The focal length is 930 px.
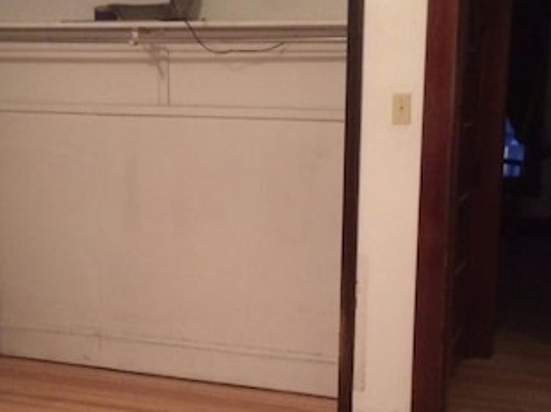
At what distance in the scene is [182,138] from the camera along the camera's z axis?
4301 millimetres

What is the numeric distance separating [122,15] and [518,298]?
3411 millimetres

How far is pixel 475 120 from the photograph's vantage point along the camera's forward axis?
15.4 ft

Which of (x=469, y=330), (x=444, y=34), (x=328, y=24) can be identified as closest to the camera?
(x=444, y=34)

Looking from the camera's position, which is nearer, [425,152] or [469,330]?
[425,152]

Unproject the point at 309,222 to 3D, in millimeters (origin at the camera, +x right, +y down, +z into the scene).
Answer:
(150, 73, 4158)

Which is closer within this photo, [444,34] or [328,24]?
[444,34]

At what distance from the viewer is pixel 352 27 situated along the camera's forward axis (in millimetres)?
3374

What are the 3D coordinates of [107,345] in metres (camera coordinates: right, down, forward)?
(-0.83, 0.69, 4.56)

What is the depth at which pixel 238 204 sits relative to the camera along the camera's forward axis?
426cm

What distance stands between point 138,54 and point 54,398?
1.61 meters

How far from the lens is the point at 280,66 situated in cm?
410

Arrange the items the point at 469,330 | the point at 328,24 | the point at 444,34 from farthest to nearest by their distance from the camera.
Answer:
1. the point at 469,330
2. the point at 328,24
3. the point at 444,34

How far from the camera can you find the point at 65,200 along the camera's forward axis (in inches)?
179

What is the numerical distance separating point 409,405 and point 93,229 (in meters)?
1.84

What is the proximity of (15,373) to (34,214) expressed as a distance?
784 mm

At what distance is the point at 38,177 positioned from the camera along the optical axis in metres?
4.56

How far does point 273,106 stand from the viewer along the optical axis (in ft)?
13.6

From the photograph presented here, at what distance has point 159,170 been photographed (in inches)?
172

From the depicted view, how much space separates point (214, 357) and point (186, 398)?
280 millimetres

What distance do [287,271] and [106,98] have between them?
3.88 feet

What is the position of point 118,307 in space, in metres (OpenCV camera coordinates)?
(-0.77, 0.50, 4.52)

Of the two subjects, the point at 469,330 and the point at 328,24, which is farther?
the point at 469,330
